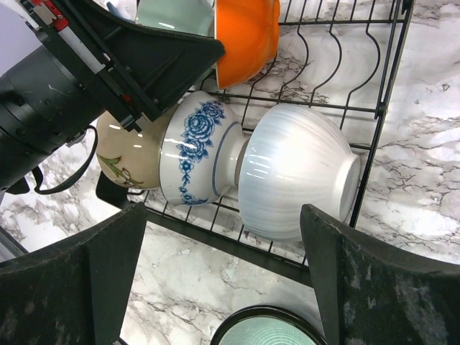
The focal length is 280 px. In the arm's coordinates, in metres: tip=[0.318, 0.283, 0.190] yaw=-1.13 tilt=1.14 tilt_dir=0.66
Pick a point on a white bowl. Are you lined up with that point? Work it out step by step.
White bowl: at (299, 161)
Where the gripper would land, going straight down: (263, 218)
Error right in the image ≈ 0.030 m
Error up in the image ≈ 0.036 m
Image right, in the arm's axes = (cos(yaw), sin(yaw)) = (cos(-1.13), sin(-1.13)) = (0.427, -0.904)
Image up, in the arm's axes = (-sin(yaw), cos(yaw)) = (0.904, 0.427)
Move = error right × image right + error up × image up = 0.030 × (0.427, -0.904) + 0.036 × (0.904, 0.427) = (0.045, -0.012) m
New position = tip + move = (0.318, 0.283) + (0.045, -0.012) = (0.363, 0.271) m
Distance to move = √(0.045² + (-0.012)²) = 0.047 m
Lined up (within 0.02 m)? 0.047 ≥ 0.02, so no
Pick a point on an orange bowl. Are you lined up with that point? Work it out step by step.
Orange bowl: at (246, 28)
Where the gripper would land, going straight down: (263, 218)
Error right in the image ≈ -0.007 m
Error up in the image ≈ 0.163 m
Image right, in the arm's axes = (cos(yaw), sin(yaw)) = (cos(-1.13), sin(-1.13)) = (0.427, -0.904)
Image up, in the arm's axes = (-sin(yaw), cos(yaw)) = (0.904, 0.427)
Move = error right × image right + error up × image up = -0.007 × (0.427, -0.904) + 0.163 × (0.904, 0.427) = (0.144, 0.076) m
New position = tip + move = (0.318, 0.283) + (0.144, 0.076) = (0.462, 0.359) m
Distance to move = √(0.144² + 0.076²) = 0.163 m
Lined up (within 0.02 m)? 0.163 ≥ 0.02, so no
